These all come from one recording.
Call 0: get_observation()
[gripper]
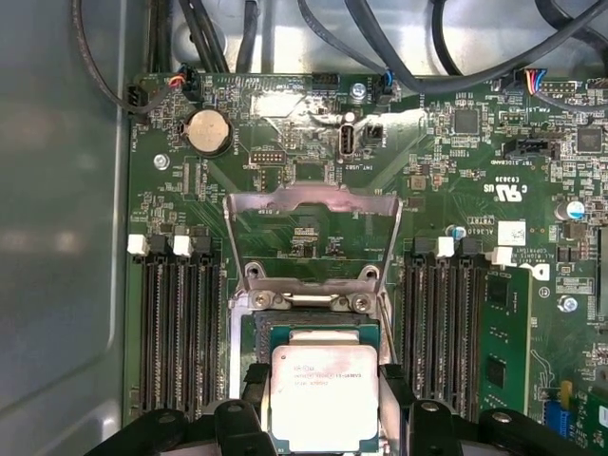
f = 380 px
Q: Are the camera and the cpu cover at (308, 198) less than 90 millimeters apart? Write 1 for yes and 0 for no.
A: 0
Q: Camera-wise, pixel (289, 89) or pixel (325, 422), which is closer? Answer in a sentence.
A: Of pixel (289, 89) and pixel (325, 422), the camera is closer to pixel (325, 422).
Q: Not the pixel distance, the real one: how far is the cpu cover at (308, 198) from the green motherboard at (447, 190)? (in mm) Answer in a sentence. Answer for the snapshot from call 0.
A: Measured in 3D, the distance from the cpu cover at (308, 198) to the green motherboard at (447, 190) is 66 millimeters.
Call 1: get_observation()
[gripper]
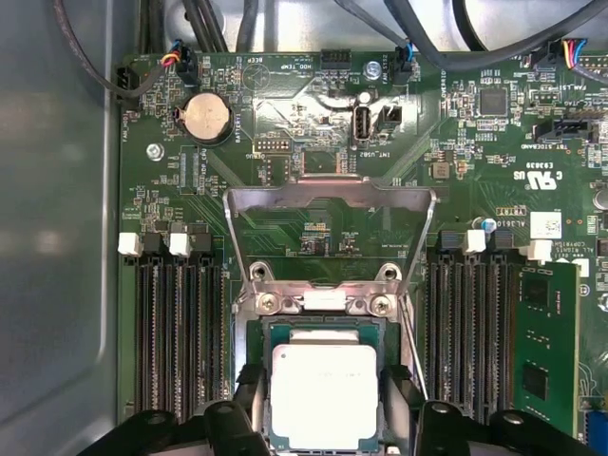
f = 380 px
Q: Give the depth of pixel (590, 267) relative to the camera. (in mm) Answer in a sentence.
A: In this image, the depth of pixel (590, 267) is roughly 158 millimeters.
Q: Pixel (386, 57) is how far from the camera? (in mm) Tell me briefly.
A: Measured from the camera, pixel (386, 57) is 162 millimeters away.
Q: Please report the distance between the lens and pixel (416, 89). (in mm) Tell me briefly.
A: From the lens, pixel (416, 89) is about 162 millimeters away.
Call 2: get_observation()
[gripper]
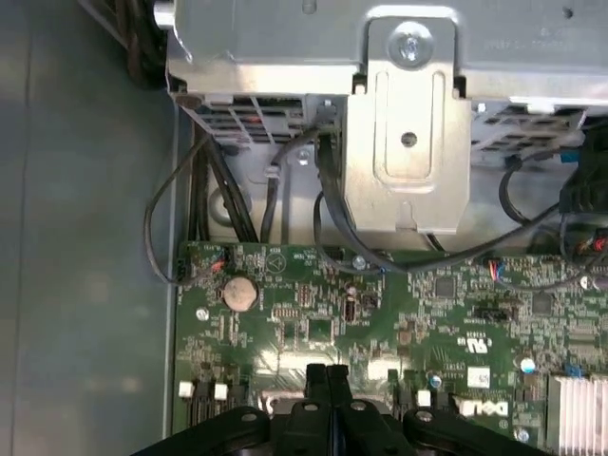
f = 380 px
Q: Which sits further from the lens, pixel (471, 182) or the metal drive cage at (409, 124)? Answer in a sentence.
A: Between pixel (471, 182) and the metal drive cage at (409, 124), the one that lies farther from the camera is pixel (471, 182).
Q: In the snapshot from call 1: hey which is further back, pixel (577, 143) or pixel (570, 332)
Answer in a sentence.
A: Looking at pixel (577, 143) and pixel (570, 332), the one further back is pixel (577, 143).
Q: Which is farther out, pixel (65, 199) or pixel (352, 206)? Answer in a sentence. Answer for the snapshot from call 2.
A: When pixel (65, 199) and pixel (352, 206) are compared by camera distance, the farther is pixel (352, 206).
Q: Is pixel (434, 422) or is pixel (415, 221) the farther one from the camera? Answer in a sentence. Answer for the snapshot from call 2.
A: Between pixel (434, 422) and pixel (415, 221), the more distant from the lens is pixel (415, 221).
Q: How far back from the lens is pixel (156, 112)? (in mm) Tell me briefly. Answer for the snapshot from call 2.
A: The camera is separated from pixel (156, 112) by 196 millimeters.
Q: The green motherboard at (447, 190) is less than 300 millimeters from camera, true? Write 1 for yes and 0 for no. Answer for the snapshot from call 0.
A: 1
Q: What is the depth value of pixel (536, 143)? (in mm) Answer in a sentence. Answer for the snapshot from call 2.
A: Relative to the camera, pixel (536, 143) sits at a depth of 209 millimeters.
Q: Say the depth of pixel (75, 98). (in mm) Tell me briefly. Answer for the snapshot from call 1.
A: Pixel (75, 98) has a depth from the camera of 138 millimeters.
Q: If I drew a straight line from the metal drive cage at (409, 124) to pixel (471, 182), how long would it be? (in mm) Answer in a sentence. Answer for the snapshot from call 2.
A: As the crow flies, the metal drive cage at (409, 124) to pixel (471, 182) is 115 millimeters.
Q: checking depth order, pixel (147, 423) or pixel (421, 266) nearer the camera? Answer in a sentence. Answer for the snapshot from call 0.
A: Between pixel (147, 423) and pixel (421, 266), the lens is nearest to pixel (147, 423).
